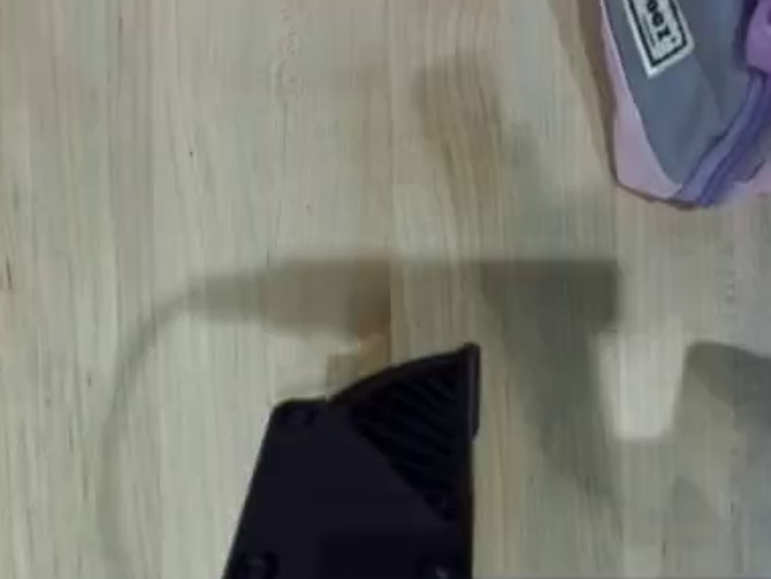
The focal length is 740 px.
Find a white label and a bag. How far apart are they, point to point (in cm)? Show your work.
White label: pixel (660, 31), depth: about 25.4 cm
Bag: pixel (715, 21), depth: about 23.6 cm
Offset in the image plane: about 1.4 cm
Depth offset = 25.4 - 23.6 = 1.8 cm
Total distance = sqrt(offset in the image plane^2 + depth offset^2) = sqrt(1.4^2 + 1.8^2) = 2.3 cm
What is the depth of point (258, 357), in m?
0.292
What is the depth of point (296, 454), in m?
0.149
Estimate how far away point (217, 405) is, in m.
0.291
